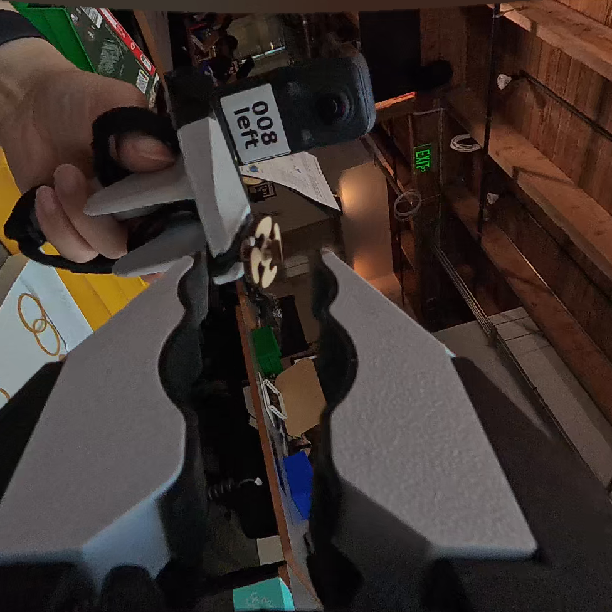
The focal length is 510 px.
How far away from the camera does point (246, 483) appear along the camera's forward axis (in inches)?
74.69

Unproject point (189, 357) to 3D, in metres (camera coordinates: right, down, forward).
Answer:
(-0.025, 0.011, 0.106)

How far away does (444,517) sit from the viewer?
6.8 cm

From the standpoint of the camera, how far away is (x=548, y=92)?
4255 mm

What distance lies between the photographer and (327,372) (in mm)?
111

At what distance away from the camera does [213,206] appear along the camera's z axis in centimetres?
15.6

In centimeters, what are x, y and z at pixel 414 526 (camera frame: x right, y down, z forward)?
(1.3, 2.8, 6.7)

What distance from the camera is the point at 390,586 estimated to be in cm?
6.2

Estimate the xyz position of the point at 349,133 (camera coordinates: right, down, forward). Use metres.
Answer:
(0.022, -0.094, 0.277)

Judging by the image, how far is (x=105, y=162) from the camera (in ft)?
0.664

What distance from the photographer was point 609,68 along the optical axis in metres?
3.166

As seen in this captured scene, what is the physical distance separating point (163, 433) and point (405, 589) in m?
0.040

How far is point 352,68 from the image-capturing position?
25.7cm
